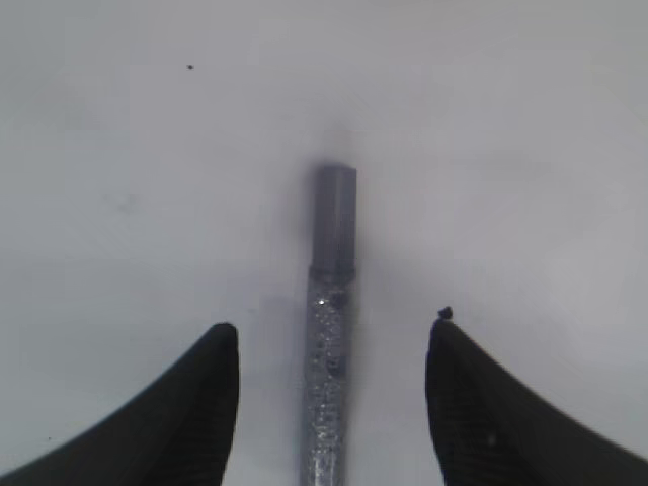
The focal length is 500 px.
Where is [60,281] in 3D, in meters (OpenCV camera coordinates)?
(-0.076, 0.016, 0.145)

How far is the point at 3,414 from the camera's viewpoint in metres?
0.152

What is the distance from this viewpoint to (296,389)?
15.2 centimetres

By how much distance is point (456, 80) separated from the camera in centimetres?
13.7

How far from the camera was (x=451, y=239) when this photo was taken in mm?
145

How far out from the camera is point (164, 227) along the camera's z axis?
0.469ft

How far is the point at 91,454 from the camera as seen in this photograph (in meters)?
0.069

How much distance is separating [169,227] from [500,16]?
0.354 feet

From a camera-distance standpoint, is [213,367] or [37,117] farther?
[37,117]

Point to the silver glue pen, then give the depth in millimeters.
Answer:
[330,344], 139 millimeters

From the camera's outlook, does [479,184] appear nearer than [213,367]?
No

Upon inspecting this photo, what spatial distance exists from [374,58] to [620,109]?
7.0 centimetres

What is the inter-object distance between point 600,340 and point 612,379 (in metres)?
0.013

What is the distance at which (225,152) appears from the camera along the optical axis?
14.0 centimetres

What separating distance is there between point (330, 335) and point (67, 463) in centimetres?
8.1

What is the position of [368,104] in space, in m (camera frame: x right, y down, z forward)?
(0.012, -0.034, 0.138)

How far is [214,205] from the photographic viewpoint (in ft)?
0.466
